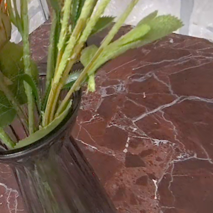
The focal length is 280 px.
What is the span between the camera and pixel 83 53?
196 millimetres

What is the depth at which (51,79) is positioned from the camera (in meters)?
0.203

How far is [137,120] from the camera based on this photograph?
1.576ft

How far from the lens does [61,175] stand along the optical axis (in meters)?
0.235

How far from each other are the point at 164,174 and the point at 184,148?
0.047m

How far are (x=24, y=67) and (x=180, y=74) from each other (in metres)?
0.364

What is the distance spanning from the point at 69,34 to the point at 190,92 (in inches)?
13.86

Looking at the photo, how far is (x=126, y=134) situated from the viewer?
0.463 meters

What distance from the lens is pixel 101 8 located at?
0.167 metres

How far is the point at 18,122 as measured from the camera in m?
0.238

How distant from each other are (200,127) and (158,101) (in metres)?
0.076

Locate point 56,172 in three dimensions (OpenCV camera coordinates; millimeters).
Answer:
(-41, 50, 230)

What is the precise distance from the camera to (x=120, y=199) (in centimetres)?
38.7

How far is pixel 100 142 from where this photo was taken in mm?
460

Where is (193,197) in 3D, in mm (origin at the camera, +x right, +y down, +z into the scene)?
(96, 103, 379)

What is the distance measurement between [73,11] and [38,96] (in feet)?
0.221

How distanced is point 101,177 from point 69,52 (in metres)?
0.267

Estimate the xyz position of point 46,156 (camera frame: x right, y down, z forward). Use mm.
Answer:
(-44, 35, 209)
